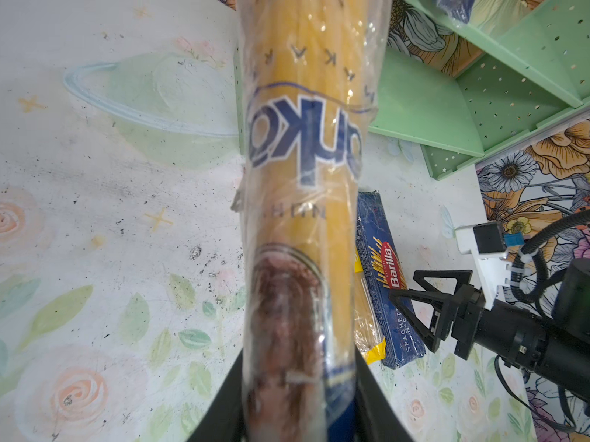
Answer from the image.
Q1. The point at (262,389) — depth in inches?
A1. 2.4 inches

Q2. For this photo, is the point at (157,157) or the point at (400,164) closer to the camera?
A2. the point at (157,157)

Q3. Depth of the point at (149,136) from the viewer in inches?
A3. 13.4 inches

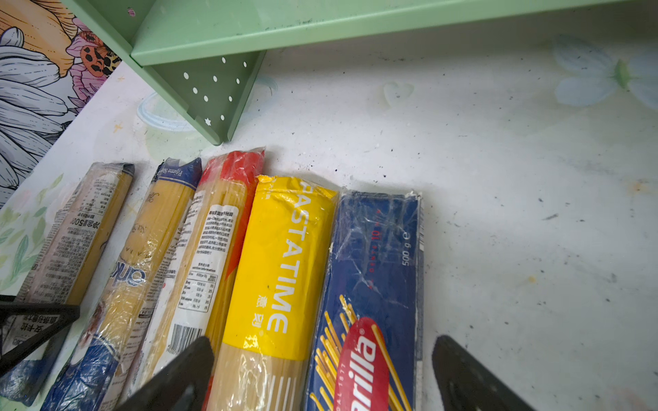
Q4. The point at (375,20) — depth in inches?
A4. 5.0 inches

Q5. For this photo, is the point at (246,250) or the point at (370,254) closer to the camera?
A5. the point at (370,254)

Q6. Depth of the point at (502,178) from the viewer in inches?
A6. 7.8 inches

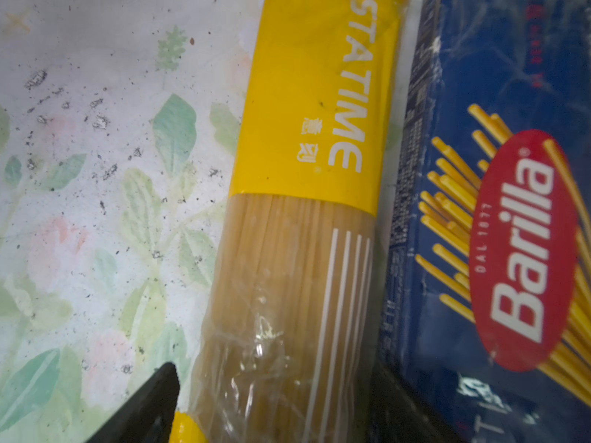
Q7. The point at (540,70) — depth in inches?
A7. 4.4 inches

Q8. For this photo, is the point at (558,210) or the point at (381,64) closer to the camera?
A8. the point at (558,210)

Q9. Depth of the point at (60,235) from the viewer in inches?
A9. 5.8 inches

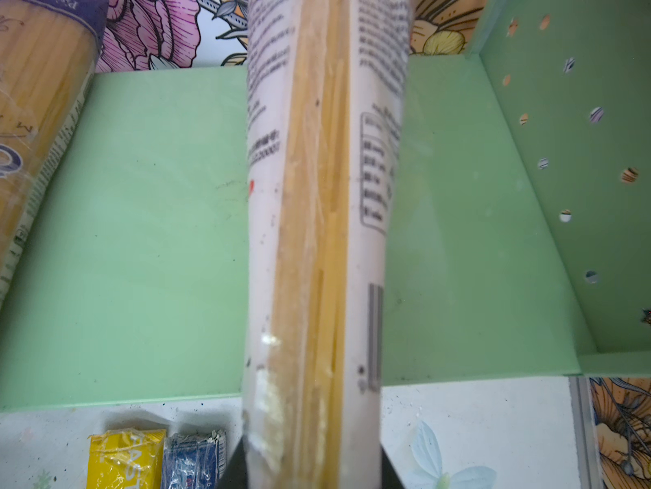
Q10. The point at (544,105) — depth in inches?
A10. 6.2 inches

Q11. For this photo, is the point at (360,53) or the point at (471,74) closer to the camera?
A11. the point at (360,53)

Q12. Depth of the point at (598,63) from the viewer in inches?
A12. 5.1 inches

